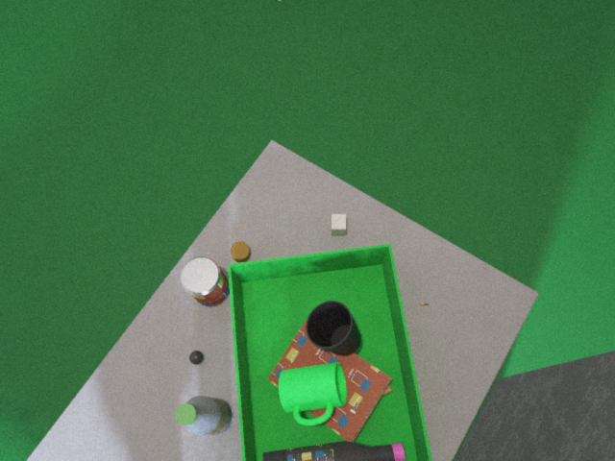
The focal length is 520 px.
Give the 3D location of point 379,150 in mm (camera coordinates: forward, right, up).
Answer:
(2123, 292, 327)

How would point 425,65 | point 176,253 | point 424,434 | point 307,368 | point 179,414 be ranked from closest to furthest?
point 179,414, point 424,434, point 307,368, point 176,253, point 425,65

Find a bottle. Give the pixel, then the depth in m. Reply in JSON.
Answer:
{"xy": [204, 415], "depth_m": 0.803}

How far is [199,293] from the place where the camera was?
940 mm

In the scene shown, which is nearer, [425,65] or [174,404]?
[174,404]

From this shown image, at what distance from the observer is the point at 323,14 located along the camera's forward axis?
2.37 meters

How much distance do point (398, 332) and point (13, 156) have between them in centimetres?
189.9

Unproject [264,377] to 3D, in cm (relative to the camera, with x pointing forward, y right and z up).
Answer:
(98.9, -8.1, -28.0)

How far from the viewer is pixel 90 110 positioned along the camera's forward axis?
2.23m

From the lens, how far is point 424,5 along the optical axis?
2.37m

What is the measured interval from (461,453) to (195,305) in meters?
1.13

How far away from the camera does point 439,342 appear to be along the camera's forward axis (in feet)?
3.30

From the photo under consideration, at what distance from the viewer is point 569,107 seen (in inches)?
85.37

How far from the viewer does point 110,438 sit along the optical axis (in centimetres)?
96.2

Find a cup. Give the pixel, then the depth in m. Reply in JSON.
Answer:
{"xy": [333, 328], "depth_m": 0.954}

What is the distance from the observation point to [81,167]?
2.13 m

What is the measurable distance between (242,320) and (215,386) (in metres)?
0.13

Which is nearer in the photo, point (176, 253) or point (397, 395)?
point (397, 395)

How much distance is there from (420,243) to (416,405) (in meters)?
0.34

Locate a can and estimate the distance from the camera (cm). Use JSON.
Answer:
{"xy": [205, 281], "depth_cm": 94.6}

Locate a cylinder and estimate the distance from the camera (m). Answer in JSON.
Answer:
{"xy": [240, 252], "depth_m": 1.052}
